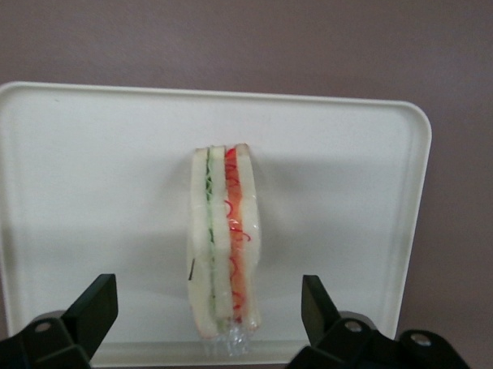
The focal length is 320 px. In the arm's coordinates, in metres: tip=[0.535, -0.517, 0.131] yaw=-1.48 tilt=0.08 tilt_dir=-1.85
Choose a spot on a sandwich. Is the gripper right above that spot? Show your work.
Sandwich: pixel (223, 247)
Spot straight below the gripper: (211, 233)
Offset right in the picture ≈ 0.008 m
Offset up in the picture ≈ -0.008 m
Picture right, in the arm's axes = (cos(yaw), sin(yaw)) = (cos(-1.48), sin(-1.48)) = (0.091, -0.996)
Picture up, in the arm's axes = (-sin(yaw), cos(yaw)) = (0.996, 0.091)
Move = offset right × picture right + offset up × picture up = 0.008 × (0.091, -0.996) + (-0.008) × (0.996, 0.091) = (-0.007, -0.009) m
Target = tip + move = (0.535, -0.517) + (-0.007, -0.009) = (0.528, -0.526) m
Distance to move = √((-0.007)² + (-0.009)²) = 0.011 m
Lined up (within 0.02 m)? 0.011 < 0.02, so yes
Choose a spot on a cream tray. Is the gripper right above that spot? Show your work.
Cream tray: pixel (95, 183)
Spot straight below the gripper: (211, 233)
Offset right in the picture ≈ -0.101 m
Offset up in the picture ≈ 0.026 m
Picture right, in the arm's axes = (cos(yaw), sin(yaw)) = (cos(-1.48), sin(-1.48)) = (0.091, -0.996)
Picture up, in the arm's axes = (-sin(yaw), cos(yaw)) = (0.996, 0.091)
Move = offset right × picture right + offset up × picture up = -0.101 × (0.091, -0.996) + 0.026 × (0.996, 0.091) = (0.017, 0.103) m
Target = tip + move = (0.535, -0.517) + (0.017, 0.103) = (0.552, -0.414) m
Distance to move = √(0.017² + 0.103²) = 0.104 m
Lined up (within 0.02 m)? 0.104 ≥ 0.02, so no
